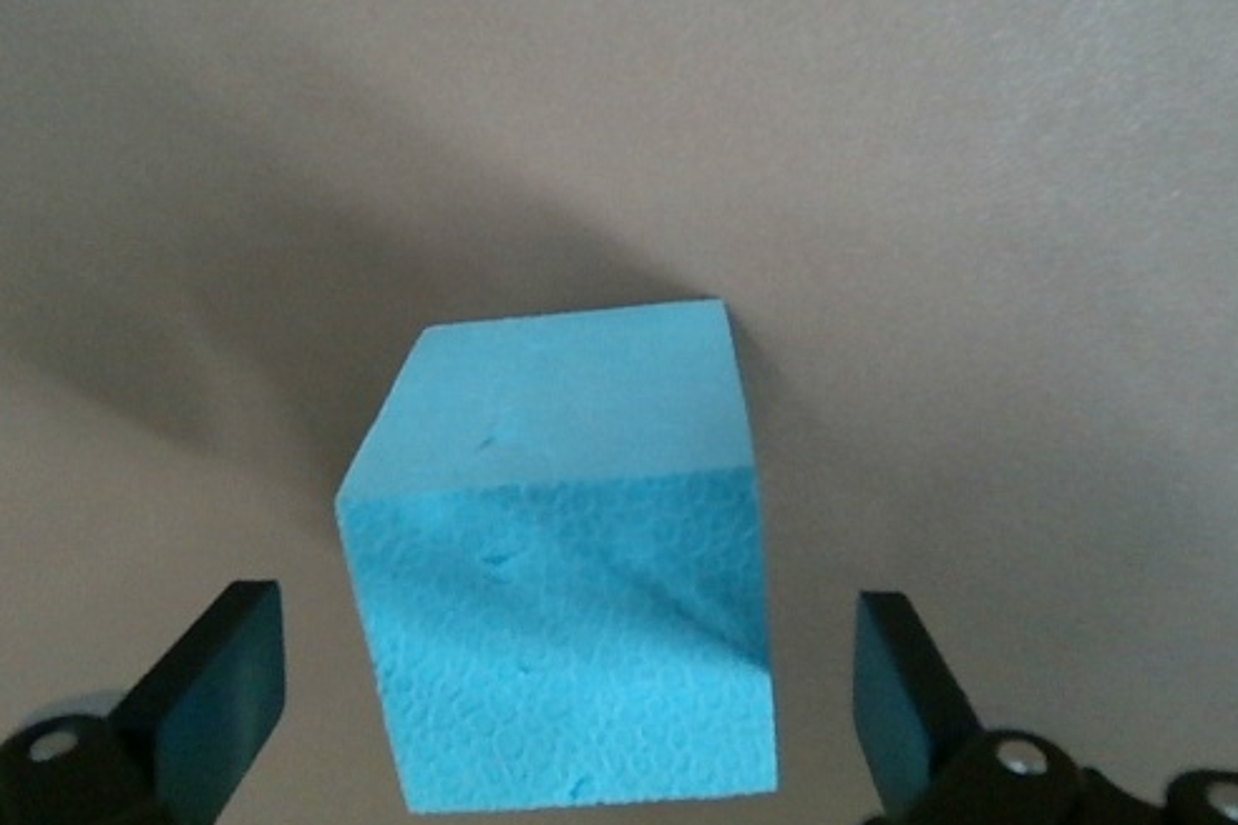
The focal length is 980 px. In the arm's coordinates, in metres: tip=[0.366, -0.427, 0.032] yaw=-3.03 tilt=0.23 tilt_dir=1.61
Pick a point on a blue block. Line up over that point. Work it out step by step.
Blue block: at (569, 584)
Going straight down, the gripper lands at: (570, 638)
Gap right in the image: about 0.003 m
Gap up in the image: about 0.025 m
Image right, in the arm's axes = (cos(yaw), sin(yaw)) = (cos(-3.03), sin(-3.03)) = (-0.994, -0.111)
Image up, in the arm's axes = (-sin(yaw), cos(yaw)) = (0.111, -0.994)
Move = gap right * image right + gap up * image up = 0.003 * (-0.994, -0.111) + 0.025 * (0.111, -0.994) = (0.000, -0.025) m
New position = tip + move = (0.366, -0.427) + (0.000, -0.025) = (0.366, -0.452) m
Distance to move = sqrt(0.000^2 + (-0.025)^2) = 0.025 m
Lined up before moving (within 0.02 m)? 0.025 >= 0.02, so no
